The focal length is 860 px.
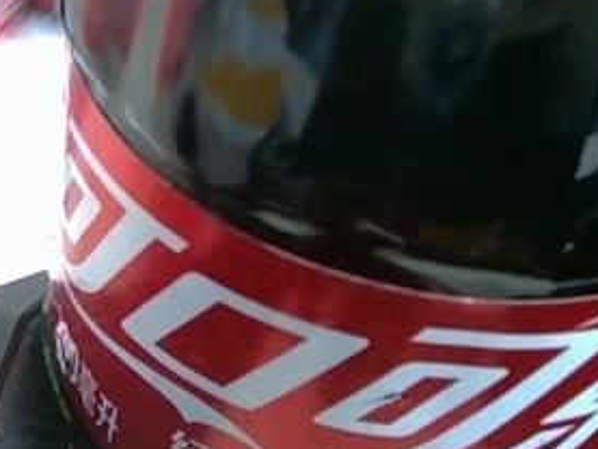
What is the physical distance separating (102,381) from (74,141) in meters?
0.018

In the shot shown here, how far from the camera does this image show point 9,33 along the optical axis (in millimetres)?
235

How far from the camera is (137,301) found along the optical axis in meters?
0.058

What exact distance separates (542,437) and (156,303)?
0.092 feet

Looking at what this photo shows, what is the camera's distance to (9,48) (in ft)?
0.764

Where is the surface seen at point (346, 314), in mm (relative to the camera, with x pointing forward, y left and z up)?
(53, -3, -6)

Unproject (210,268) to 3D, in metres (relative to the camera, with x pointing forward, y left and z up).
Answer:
(0.054, 0.006, -0.003)

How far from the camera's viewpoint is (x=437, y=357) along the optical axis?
54mm

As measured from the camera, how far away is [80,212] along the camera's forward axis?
60 millimetres

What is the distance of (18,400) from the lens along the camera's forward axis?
2.70 inches

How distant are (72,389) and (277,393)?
0.81 inches

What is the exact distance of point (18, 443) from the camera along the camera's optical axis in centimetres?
6.8

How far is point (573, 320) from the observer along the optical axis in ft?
0.180

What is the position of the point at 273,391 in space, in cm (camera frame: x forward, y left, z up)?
(5.6, 0.2, -1.1)

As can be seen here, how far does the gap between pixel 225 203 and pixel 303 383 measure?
0.042ft

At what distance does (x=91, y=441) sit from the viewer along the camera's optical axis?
2.67 inches
